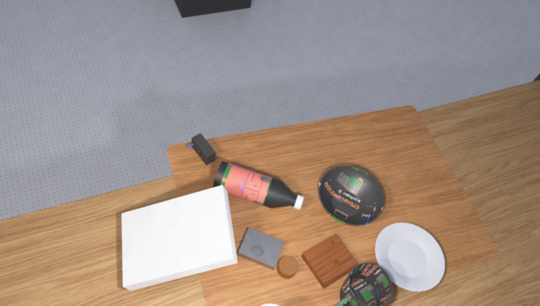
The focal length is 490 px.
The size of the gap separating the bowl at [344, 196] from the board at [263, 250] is 11.1 centimetres.
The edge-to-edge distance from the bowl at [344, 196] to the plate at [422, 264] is 3.3 centimetres.
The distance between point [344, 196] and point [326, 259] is 17.2 centimetres.
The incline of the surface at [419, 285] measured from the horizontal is 22°.
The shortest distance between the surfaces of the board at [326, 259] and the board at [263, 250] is 4.3 centimetres.
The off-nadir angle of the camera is 35°.
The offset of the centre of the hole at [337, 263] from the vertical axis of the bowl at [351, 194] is 15.5 centimetres.
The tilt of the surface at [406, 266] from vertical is 90°.
